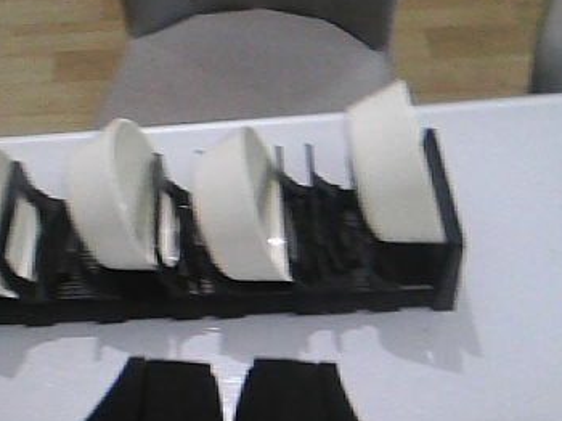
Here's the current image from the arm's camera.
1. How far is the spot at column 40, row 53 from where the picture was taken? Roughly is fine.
It's 220 cm away.
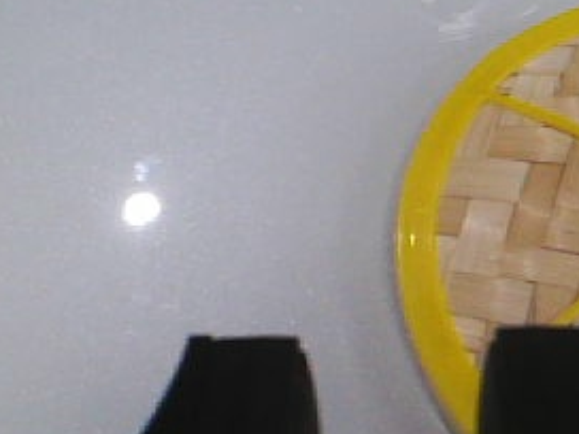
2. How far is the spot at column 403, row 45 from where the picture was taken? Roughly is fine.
It's 44 cm away.
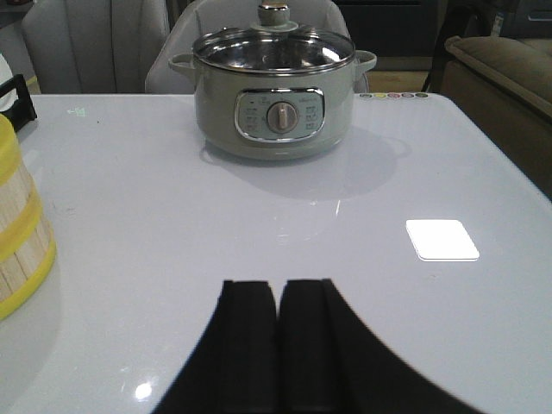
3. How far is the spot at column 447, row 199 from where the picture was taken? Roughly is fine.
It's 55 cm away.
